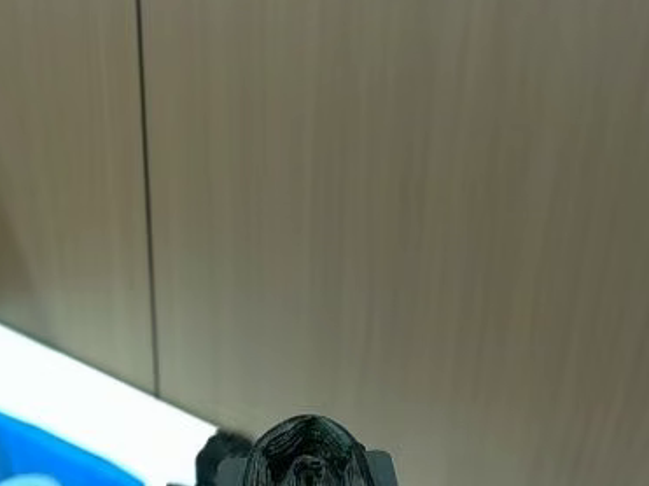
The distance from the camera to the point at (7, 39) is 68.0 cm.
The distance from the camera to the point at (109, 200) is 65.4 cm.
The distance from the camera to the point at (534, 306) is 44.5 cm.
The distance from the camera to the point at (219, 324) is 61.3 cm.
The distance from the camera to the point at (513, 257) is 44.5 cm.
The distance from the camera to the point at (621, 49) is 38.1 cm.
